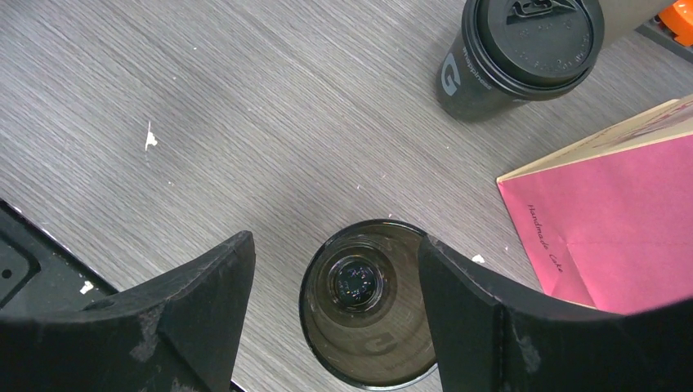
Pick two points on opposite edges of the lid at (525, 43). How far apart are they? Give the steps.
Actual size ≈ 7.4 cm
Opposite edges: (483, 43), (601, 43)
Apparent size = 601 - 483 = 118 px
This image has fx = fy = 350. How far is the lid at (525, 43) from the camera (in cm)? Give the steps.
Depth = focal length × actual size / apparent size = 350 × 7.4 / 118 = 21.9 cm
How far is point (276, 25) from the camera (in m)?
0.299
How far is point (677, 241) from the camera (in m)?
0.177
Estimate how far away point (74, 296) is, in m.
0.252
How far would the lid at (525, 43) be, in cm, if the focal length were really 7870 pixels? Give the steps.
Depth = focal length × actual size / apparent size = 7870 × 7.4 / 118 = 493.5 cm
